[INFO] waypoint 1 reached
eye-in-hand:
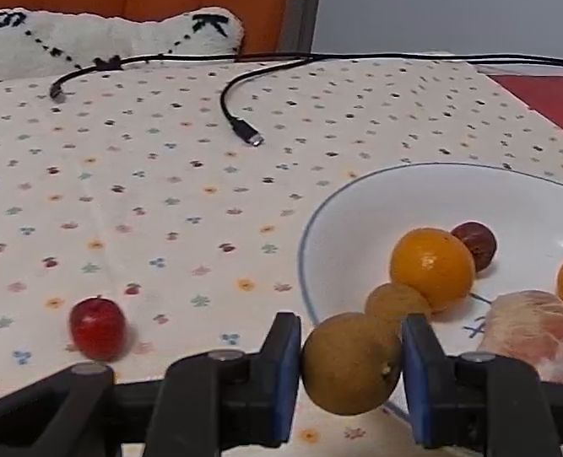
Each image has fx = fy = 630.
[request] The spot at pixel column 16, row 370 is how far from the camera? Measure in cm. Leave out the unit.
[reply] 23.4
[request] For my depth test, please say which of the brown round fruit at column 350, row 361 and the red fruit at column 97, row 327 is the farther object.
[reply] red fruit
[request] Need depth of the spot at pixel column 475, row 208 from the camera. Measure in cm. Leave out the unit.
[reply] 33.1
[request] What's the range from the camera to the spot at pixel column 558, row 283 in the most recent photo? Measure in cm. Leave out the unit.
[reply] 29.5
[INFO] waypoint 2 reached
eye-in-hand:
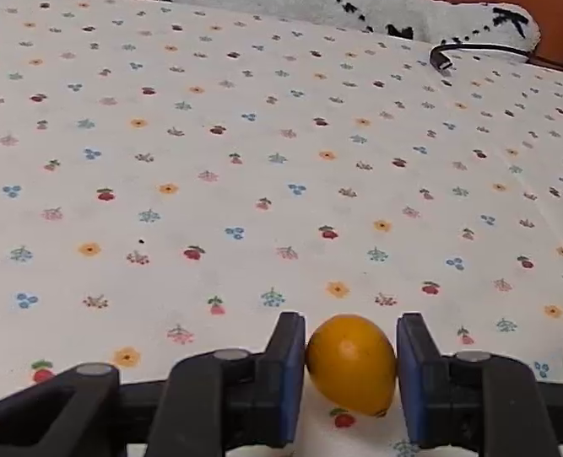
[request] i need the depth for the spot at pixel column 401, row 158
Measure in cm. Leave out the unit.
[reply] 31.0
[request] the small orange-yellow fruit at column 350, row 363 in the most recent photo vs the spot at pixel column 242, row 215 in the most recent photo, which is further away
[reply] spot at pixel column 242, row 215 in the most recent photo
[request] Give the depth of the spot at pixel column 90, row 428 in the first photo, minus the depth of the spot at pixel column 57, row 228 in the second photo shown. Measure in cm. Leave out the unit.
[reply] -13.6
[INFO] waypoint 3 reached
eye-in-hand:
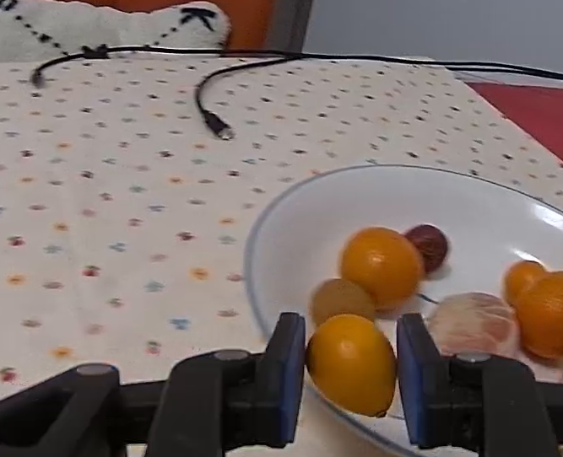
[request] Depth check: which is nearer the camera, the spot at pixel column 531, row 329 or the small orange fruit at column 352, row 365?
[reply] small orange fruit at column 352, row 365
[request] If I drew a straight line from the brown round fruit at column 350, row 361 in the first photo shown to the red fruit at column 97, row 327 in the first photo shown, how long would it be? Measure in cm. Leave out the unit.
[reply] 13.4
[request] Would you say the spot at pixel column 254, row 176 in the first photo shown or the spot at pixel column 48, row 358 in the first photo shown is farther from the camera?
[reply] spot at pixel column 254, row 176 in the first photo shown
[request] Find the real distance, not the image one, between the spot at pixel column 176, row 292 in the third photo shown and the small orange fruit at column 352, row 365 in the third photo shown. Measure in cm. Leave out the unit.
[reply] 16.2
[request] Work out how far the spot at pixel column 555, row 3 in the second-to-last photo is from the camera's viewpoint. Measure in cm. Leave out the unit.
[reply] 72.4
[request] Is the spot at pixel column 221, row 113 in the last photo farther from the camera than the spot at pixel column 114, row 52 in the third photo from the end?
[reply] No.
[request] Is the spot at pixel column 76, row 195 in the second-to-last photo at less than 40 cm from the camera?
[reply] Yes.
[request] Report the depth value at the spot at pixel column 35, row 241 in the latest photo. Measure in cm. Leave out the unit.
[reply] 30.2
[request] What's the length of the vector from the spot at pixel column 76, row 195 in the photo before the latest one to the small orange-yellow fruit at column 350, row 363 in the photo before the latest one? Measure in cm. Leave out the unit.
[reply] 13.8
